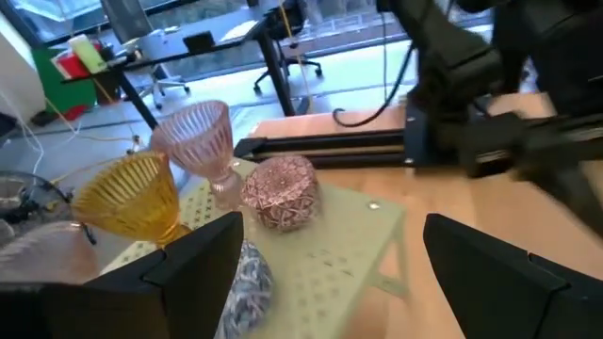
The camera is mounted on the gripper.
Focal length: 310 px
How far is the amber cup @ (127,197) from the end effector fingertips (centimetres)? Return JSON.
Answer:
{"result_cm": 15.5}
Q: lateral offset of the pink goblet @ (197,141) from the end effector's fingertips. Report lengths in centimetres. Return JSON. Positive means right.
Answer:
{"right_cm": -9.3}
Still short of the pink goblet @ (197,141) after the jaws advance 10cm straight ahead? Return JSON.
Answer:
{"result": true}
